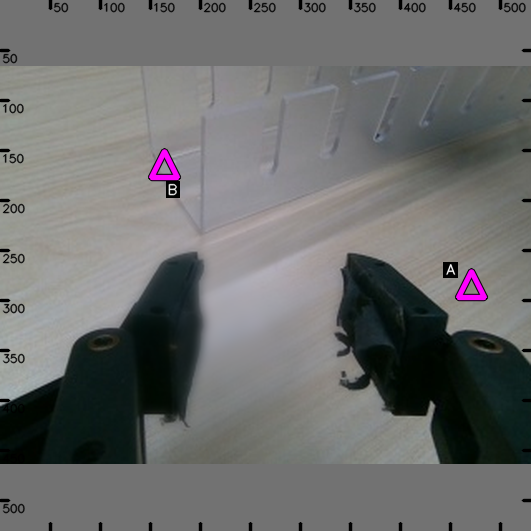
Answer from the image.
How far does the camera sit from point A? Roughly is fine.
Depth: 0.20 metres.

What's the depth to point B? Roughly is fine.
0.22 metres.

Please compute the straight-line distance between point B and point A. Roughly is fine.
Somewhere around 0.19 metres.

